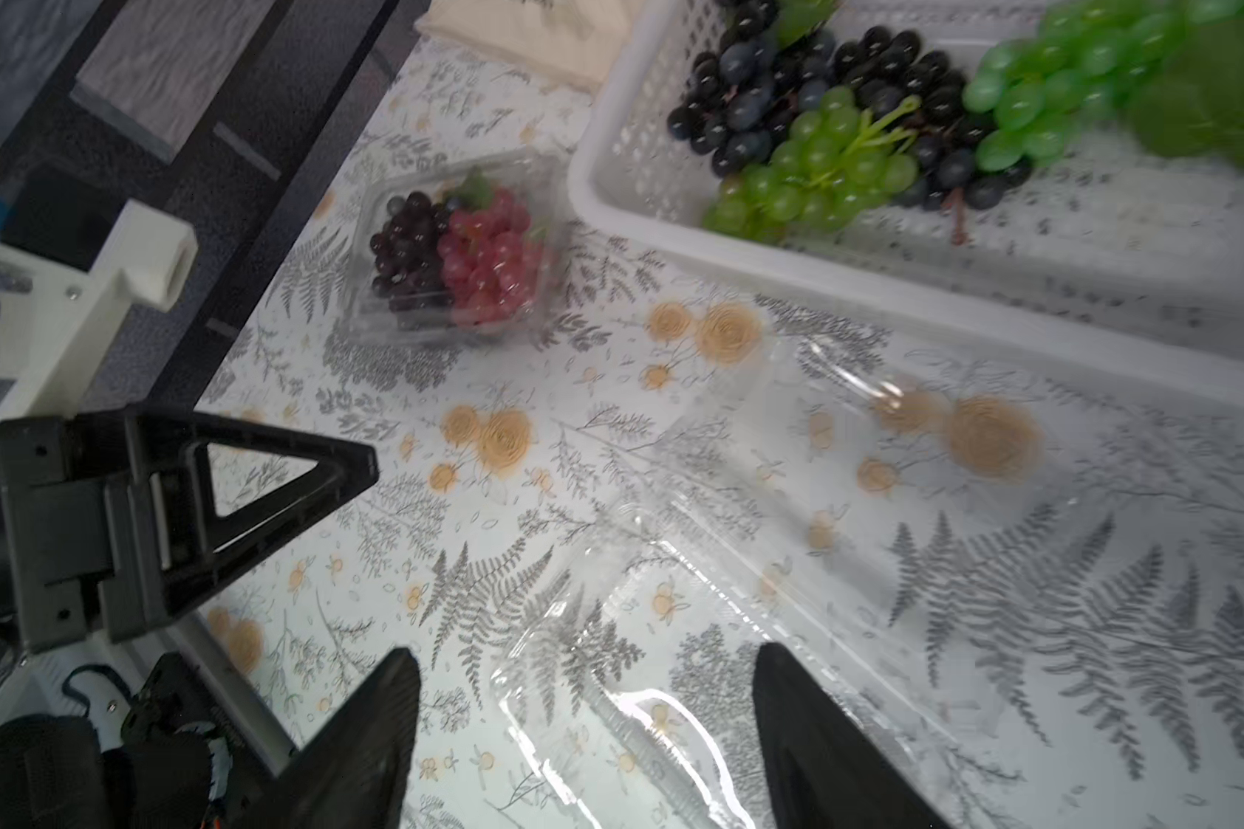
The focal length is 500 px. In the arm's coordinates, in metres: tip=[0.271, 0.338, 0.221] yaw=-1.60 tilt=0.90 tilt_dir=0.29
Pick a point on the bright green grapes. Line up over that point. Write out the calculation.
Bright green grapes: pixel (1087, 57)
Going straight down, the gripper lands at: (718, 626)
Offset right in the picture ≈ 0.205 m
Offset up in the picture ≈ 0.244 m
Picture right, in the arm's axes = (cos(yaw), sin(yaw)) = (cos(-1.60), sin(-1.60)) = (-0.029, -1.000)
Picture up, in the arm's axes = (-sin(yaw), cos(yaw)) = (1.000, -0.029)
Move = offset right * picture right + offset up * picture up = 0.205 * (-0.029, -1.000) + 0.244 * (1.000, -0.029) = (0.238, -0.212) m
New position = tip + move = (0.271, 0.338) + (0.238, -0.212) = (0.509, 0.126) m
Length of the move = sqrt(0.238^2 + (-0.212)^2) = 0.319 m
Lined up to begin with (within 0.02 m)? 0.319 >= 0.02, so no
